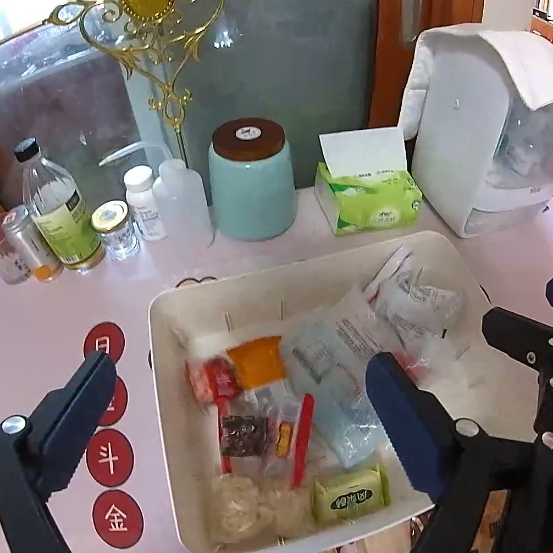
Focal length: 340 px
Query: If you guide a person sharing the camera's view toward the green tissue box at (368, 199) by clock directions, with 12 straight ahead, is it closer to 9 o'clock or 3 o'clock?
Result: 3 o'clock
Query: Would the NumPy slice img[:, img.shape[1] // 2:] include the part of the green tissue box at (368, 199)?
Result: yes
